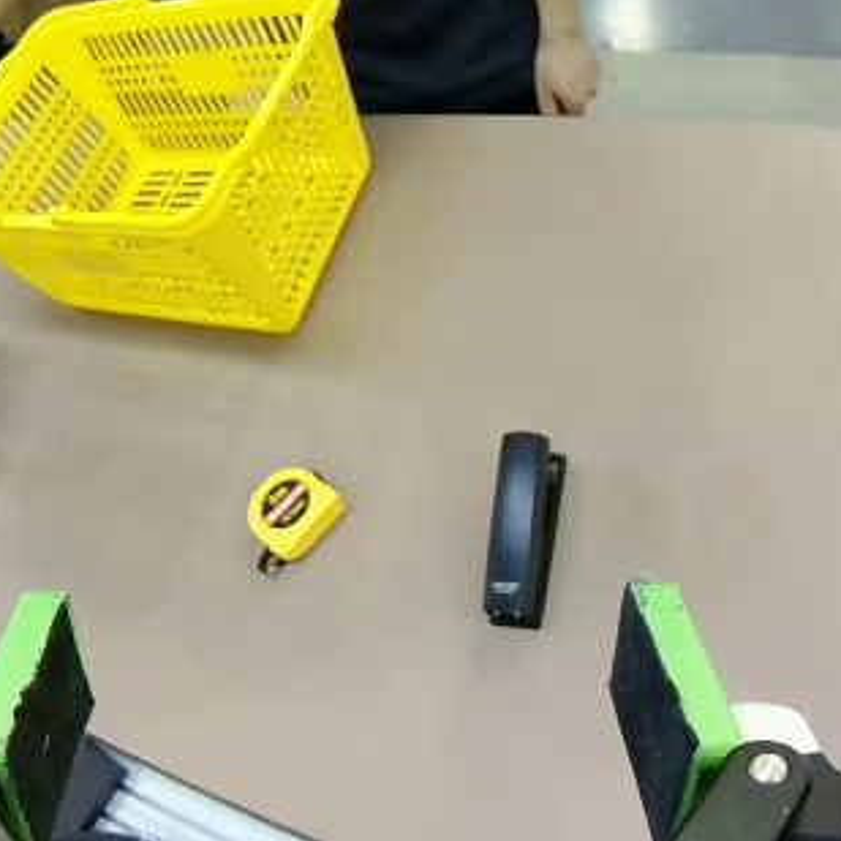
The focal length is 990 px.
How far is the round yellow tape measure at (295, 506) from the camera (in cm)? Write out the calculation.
Actual size ≈ 6.0 cm
Opposite edges: (262, 543), (321, 479)
Size in the image = √((321 - 262)² + (543 - 479)²) = 87 px
Depth = focal length · actual size / size in the image = 990 · 6.0 / 87 = 68.3 cm
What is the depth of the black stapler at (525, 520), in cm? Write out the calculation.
Actual size ≈ 11.6 cm
Opposite edges: (512, 624), (536, 435)
Size in the image = √((536 - 512)² + (624 - 435)²) = 191 px
Depth = focal length · actual size / size in the image = 990 · 11.6 / 191 = 60.1 cm
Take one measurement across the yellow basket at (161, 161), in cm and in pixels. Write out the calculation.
Actual size ≈ 27.6 cm
Opposite edges: (125, 310), (163, 2)
Size in the image = √((163 - 125)² + (310 - 2)²) = 310 px
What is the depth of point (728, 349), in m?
0.635
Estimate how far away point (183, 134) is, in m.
0.969
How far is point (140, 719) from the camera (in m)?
0.649
